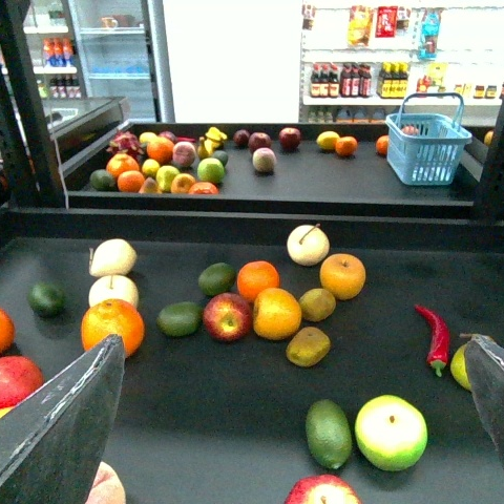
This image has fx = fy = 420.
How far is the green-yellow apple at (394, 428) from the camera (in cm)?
52.3
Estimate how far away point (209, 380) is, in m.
0.641
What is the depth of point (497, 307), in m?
0.809
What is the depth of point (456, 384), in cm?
63.3
